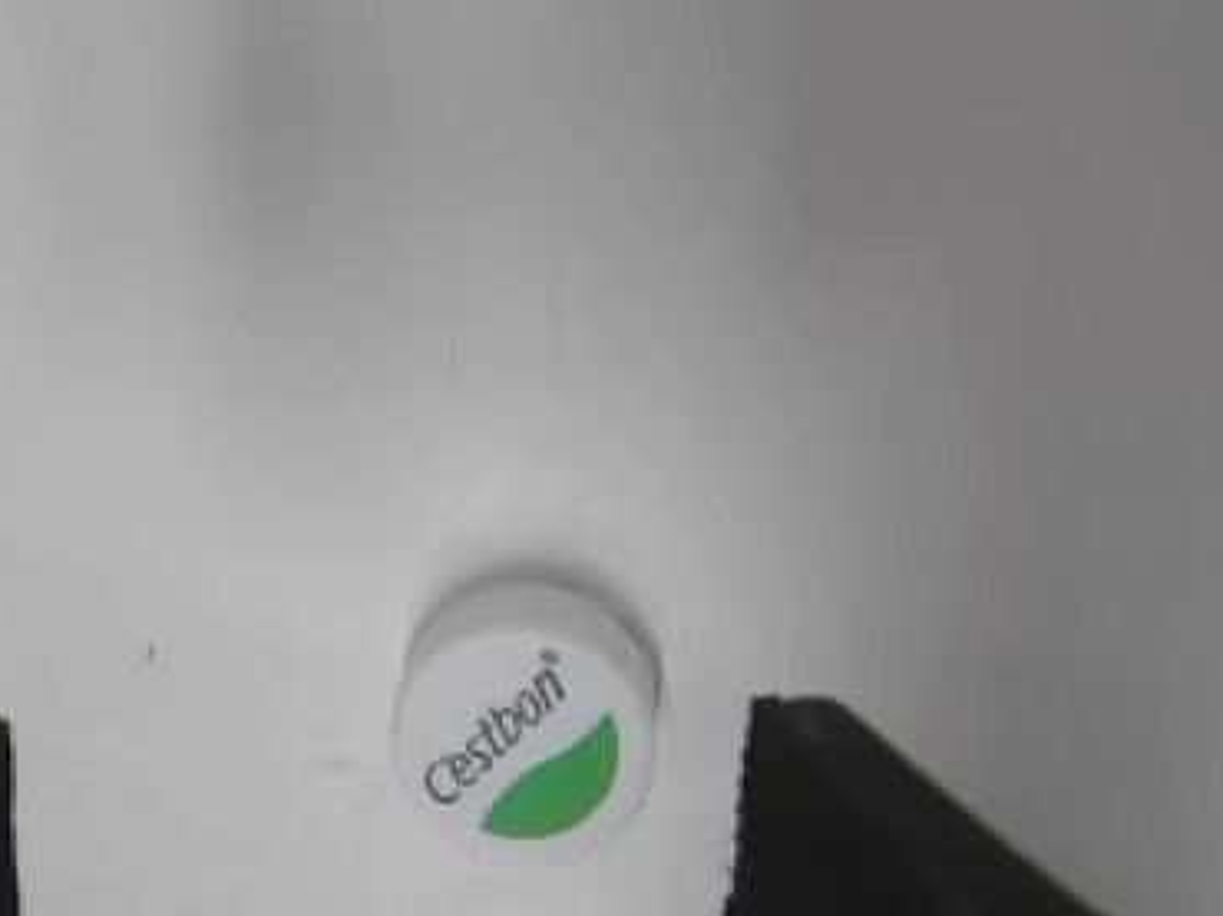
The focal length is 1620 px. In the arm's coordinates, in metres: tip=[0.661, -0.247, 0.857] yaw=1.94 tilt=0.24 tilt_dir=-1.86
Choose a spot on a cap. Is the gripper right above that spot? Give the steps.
Cap: pixel (527, 715)
Going straight down, the gripper lands at: (489, 527)
Error right in the picture: about 0.005 m
Error up in the picture: about -0.019 m
Picture right, in the arm's axes = (cos(yaw), sin(yaw)) = (cos(1.94), sin(1.94)) = (-0.361, 0.933)
Picture up, in the arm's axes = (-sin(yaw), cos(yaw)) = (-0.933, -0.361)
Move = error right * picture right + error up * picture up = 0.005 * (-0.361, 0.933) + (-0.019) * (-0.933, -0.361) = (0.016, 0.012) m
Target = tip + move = (0.661, -0.247) + (0.016, 0.012) = (0.677, -0.235) m
Length of the move = sqrt(0.016^2 + 0.012^2) = 0.02000 m
Lined up (within 0.02 m)? 0.02000 >= 0.02, so no
